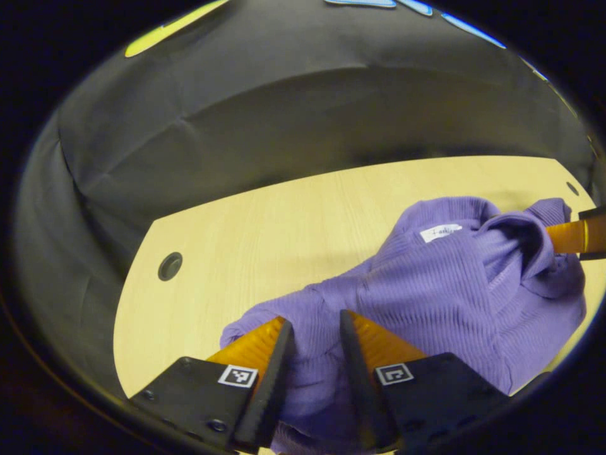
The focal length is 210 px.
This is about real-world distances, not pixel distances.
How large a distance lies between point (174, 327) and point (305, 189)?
0.30 metres

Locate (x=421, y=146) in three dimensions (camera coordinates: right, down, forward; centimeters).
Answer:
(20.8, -16.7, 29.1)

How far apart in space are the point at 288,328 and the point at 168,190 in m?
0.47

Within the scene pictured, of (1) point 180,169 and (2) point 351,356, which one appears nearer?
(2) point 351,356

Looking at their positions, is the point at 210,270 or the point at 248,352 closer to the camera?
the point at 248,352

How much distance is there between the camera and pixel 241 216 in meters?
0.31

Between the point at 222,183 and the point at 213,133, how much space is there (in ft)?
0.41

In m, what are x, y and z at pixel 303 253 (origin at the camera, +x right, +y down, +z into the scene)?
(0.000, 0.033, 0.228)

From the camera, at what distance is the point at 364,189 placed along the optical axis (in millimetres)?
283

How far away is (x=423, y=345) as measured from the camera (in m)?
0.10

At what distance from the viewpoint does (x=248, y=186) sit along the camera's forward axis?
1.279 feet

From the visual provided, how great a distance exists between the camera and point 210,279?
0.23 metres

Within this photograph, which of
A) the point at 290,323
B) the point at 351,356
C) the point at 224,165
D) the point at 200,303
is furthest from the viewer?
the point at 224,165

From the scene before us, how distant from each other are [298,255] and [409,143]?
28.7 cm

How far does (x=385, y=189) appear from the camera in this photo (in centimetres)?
27.2

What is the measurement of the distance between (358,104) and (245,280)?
12.91 inches

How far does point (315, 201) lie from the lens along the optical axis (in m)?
0.29

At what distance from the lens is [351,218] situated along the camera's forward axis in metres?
0.25

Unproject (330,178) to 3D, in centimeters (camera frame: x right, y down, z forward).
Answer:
(4.4, -9.2, 32.1)

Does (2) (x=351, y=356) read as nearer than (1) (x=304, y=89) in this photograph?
Yes

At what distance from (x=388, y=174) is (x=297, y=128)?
0.17 meters

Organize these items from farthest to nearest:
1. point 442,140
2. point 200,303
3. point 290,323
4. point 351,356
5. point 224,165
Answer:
point 224,165 → point 442,140 → point 200,303 → point 290,323 → point 351,356

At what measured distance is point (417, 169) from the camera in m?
0.29
